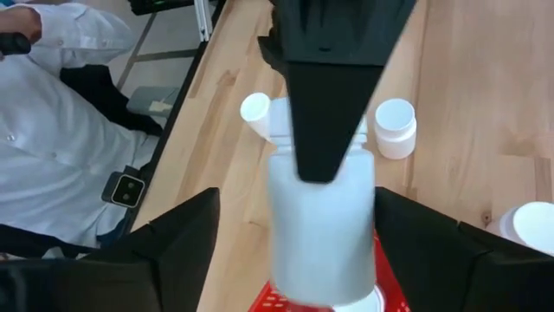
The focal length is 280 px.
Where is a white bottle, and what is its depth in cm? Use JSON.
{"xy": [322, 226], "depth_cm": 8.7}
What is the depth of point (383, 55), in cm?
7.5
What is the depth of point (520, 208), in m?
0.203
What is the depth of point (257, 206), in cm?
36.5
